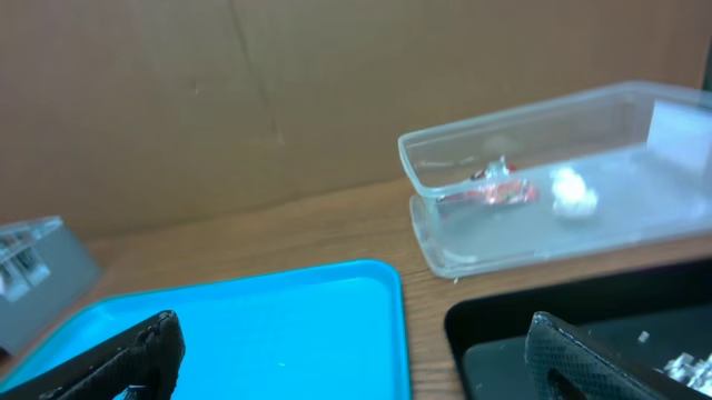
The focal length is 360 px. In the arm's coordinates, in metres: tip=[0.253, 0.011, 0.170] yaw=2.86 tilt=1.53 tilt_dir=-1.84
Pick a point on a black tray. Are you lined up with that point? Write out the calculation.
Black tray: at (653, 300)
Where the gripper would land, going straight down: below the picture
Gap right in the picture ≈ 0.196 m
Gap up in the picture ≈ 0.145 m
Picture right, in the arm's axes = (cos(yaw), sin(yaw)) = (cos(2.86), sin(2.86)) = (-0.961, 0.278)
Picture up, in the arm's axes = (-sin(yaw), cos(yaw)) = (-0.278, -0.961)
Move = gap right · picture right + gap up · picture up = 0.196 · (-0.961, 0.278) + 0.145 · (-0.278, -0.961) = (-0.229, -0.085) m
Goal = tip + move = (0.253, 0.011) + (-0.229, -0.085) = (0.024, -0.074) m
Distance to move = √((-0.229)² + (-0.085)²) = 0.244 m
Lined up (within 0.02 m)? 0.244 ≥ 0.02, so no
